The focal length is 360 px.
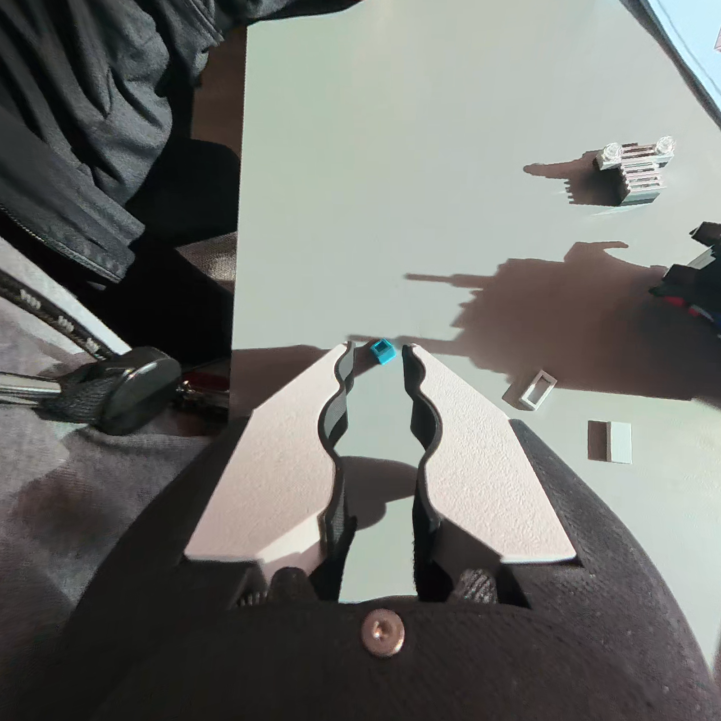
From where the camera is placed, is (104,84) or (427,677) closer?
(427,677)

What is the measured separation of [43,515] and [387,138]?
0.687 feet

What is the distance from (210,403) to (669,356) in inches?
7.90

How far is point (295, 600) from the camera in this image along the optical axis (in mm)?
55

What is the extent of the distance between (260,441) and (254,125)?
188mm

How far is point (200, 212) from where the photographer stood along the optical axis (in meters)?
0.254

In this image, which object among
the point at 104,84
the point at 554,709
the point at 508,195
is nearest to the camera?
the point at 554,709

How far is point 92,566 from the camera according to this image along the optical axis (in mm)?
114

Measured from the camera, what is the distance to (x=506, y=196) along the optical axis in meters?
0.177

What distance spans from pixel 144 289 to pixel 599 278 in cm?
26.3

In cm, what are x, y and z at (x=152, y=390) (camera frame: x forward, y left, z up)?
(13.6, 7.4, -1.1)

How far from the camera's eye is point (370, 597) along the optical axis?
13.1 centimetres

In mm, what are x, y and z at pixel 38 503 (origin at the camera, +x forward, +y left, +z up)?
(107, 90, -41)

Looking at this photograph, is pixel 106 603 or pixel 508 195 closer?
pixel 106 603

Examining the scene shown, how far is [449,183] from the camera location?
0.599 feet

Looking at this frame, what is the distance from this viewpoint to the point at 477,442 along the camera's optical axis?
86 millimetres

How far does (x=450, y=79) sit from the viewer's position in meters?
0.202

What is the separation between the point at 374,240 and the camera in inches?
6.98

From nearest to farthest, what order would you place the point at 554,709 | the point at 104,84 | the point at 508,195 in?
the point at 554,709
the point at 508,195
the point at 104,84

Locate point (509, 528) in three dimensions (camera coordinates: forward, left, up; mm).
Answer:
(66, -29, -32)

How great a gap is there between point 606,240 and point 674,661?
0.553 feet

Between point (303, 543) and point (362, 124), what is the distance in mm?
206
